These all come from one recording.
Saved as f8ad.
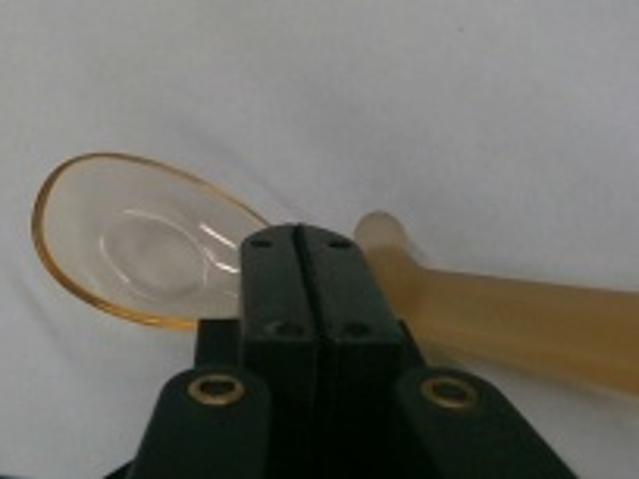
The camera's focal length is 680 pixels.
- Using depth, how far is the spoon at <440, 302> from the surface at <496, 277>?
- 1.5 centimeters
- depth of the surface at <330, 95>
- 13.0 centimeters
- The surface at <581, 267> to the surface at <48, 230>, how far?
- 9.2 centimeters
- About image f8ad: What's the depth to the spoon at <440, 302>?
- 9.7 centimeters
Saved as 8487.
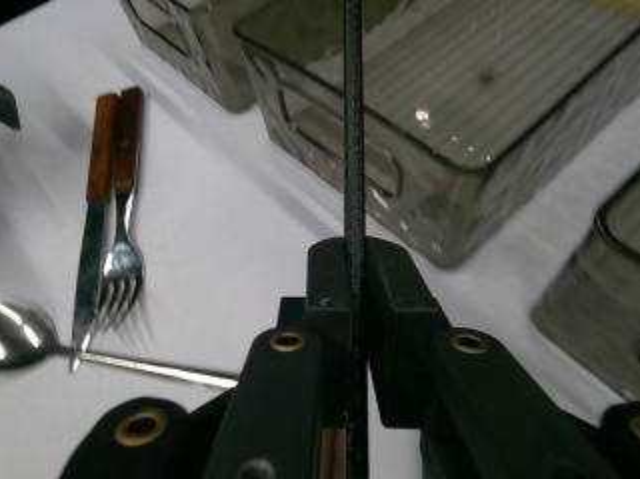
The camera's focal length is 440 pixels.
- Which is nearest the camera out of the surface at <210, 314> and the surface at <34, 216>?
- the surface at <210, 314>
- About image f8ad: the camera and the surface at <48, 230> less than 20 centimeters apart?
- yes
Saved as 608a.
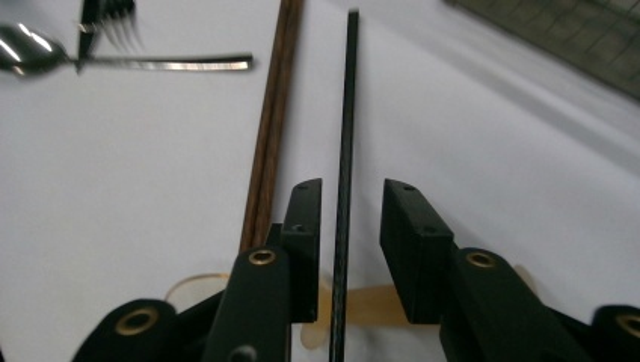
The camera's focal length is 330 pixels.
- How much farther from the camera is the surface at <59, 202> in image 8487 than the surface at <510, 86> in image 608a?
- 12.9 centimeters
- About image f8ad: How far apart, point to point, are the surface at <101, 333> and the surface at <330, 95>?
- 6.1 centimeters
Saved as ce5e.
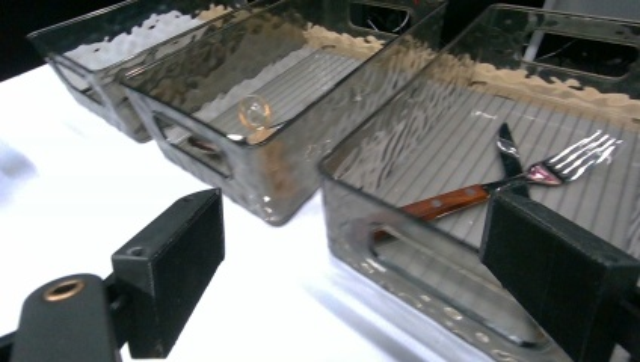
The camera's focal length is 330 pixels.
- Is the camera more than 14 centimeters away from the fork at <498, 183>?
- yes
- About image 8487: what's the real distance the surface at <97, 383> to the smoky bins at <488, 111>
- 26.8 centimeters
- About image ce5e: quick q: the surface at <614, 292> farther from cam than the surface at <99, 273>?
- no
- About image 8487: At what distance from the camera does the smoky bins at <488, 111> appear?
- 27.0 centimeters
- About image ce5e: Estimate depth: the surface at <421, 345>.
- 17.3 centimeters
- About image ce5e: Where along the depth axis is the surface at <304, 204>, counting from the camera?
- 24.6 centimeters
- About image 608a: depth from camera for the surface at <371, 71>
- 16.9 centimeters
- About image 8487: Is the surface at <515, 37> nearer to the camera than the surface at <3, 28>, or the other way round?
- the surface at <515, 37>
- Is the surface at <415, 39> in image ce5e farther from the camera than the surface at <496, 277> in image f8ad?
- yes
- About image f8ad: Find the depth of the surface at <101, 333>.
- 10.9 centimeters
